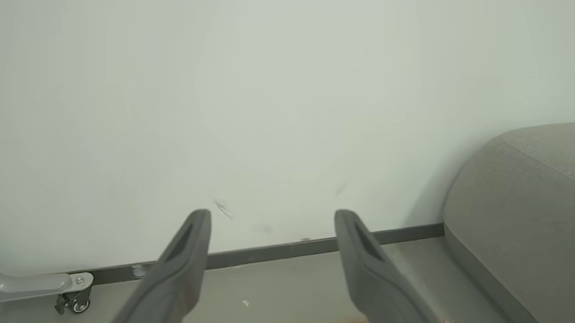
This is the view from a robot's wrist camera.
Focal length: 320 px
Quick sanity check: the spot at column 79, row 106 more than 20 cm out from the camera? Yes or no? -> Yes.
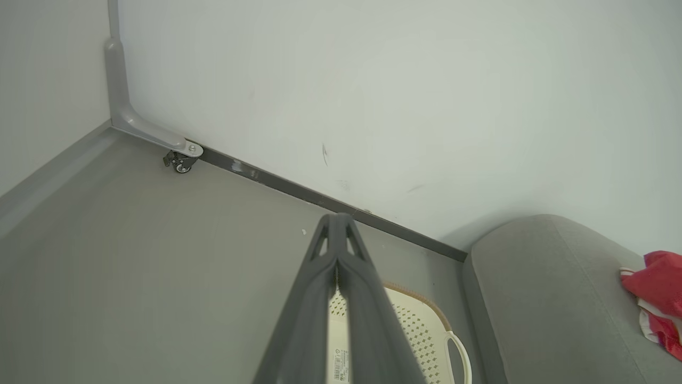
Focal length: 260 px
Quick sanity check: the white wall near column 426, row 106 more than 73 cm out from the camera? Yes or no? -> No.
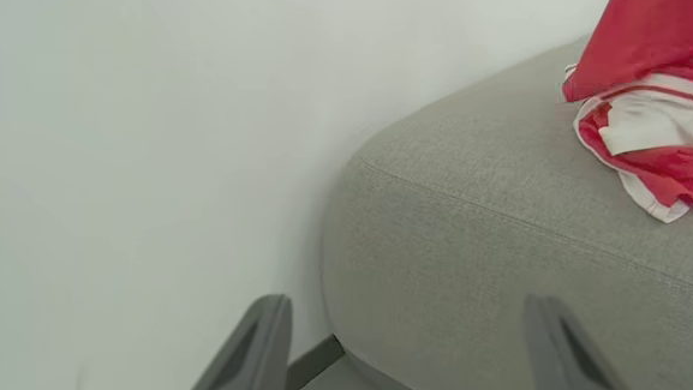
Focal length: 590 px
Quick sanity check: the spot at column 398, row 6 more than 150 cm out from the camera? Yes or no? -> No.
